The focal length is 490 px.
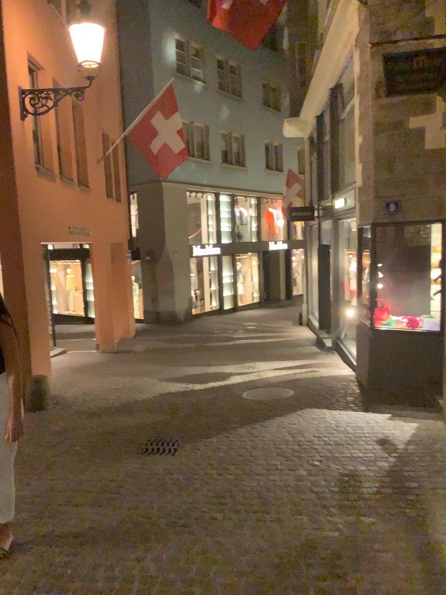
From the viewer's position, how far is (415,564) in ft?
8.76

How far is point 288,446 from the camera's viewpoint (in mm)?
4562

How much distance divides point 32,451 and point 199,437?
1576 mm

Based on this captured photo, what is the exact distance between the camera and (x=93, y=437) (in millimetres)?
4973

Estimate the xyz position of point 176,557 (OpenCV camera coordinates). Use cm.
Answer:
(-26, 152, 281)

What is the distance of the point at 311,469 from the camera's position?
4.01 m

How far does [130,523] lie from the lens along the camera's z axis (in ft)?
10.6

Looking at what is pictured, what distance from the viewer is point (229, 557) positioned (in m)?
2.79

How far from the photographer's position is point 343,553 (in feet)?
9.17

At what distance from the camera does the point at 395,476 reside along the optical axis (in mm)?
3812

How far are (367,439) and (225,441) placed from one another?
1.34 m

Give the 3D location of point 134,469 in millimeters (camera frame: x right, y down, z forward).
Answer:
(-731, 1494, 4137)

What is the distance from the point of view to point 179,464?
13.8 feet

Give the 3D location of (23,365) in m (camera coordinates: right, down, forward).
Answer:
(-1.18, 0.44, 2.93)
